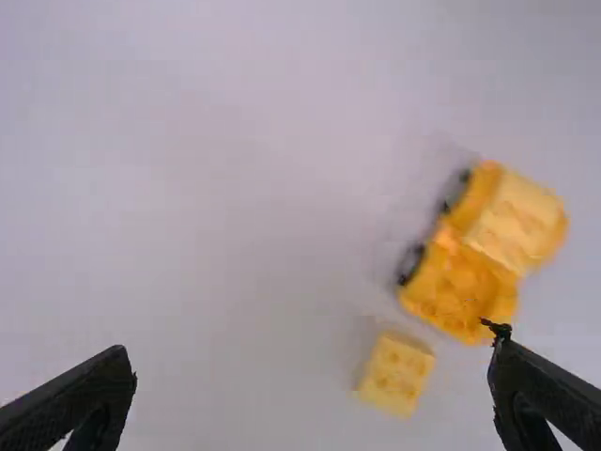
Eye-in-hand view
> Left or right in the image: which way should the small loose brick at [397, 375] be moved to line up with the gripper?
left
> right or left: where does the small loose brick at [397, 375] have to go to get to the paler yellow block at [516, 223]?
right
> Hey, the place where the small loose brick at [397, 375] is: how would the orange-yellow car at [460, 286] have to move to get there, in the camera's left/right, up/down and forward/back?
3.2cm to the left, 5.2cm down, 0.9cm forward
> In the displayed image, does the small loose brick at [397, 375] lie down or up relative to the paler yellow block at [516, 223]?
down
